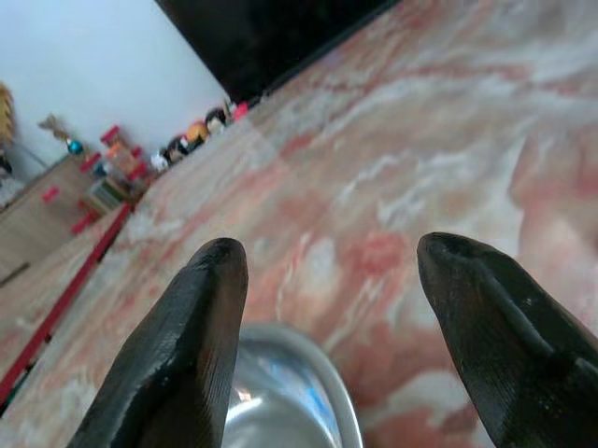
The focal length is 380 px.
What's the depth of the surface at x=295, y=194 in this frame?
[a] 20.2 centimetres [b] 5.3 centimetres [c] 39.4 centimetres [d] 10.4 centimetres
c
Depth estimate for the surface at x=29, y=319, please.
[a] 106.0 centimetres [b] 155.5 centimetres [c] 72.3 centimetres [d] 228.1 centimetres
c
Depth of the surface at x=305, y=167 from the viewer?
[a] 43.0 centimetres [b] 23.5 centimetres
a
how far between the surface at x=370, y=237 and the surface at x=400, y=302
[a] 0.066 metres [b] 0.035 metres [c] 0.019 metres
a
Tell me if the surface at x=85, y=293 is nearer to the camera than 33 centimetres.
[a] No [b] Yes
a
